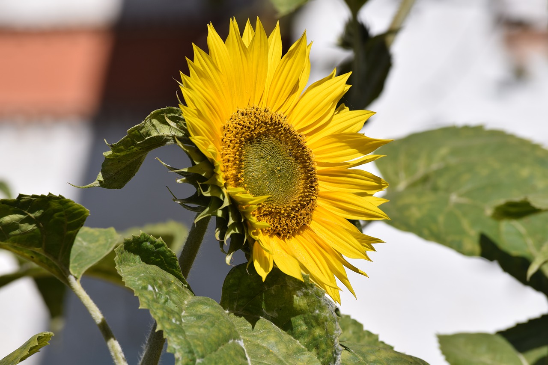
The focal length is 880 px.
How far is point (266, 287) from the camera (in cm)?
53.4
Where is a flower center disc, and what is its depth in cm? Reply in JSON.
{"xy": [271, 167], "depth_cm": 56.8}
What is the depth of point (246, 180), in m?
0.542
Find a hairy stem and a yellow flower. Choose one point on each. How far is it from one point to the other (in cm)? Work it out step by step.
Hairy stem: at (99, 321), depth ≈ 55.6 cm
Yellow flower: at (279, 156), depth ≈ 57.3 cm
Gap across the image ≈ 15.5 cm
Depth gap = 57.3 - 55.6 = 1.7 cm
Total distance = √(gap across the image² + depth gap²) = √(15.5² + 1.7²) = 15.6 cm
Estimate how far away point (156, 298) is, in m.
0.477
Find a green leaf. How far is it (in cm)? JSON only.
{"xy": [178, 306], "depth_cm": 48.8}
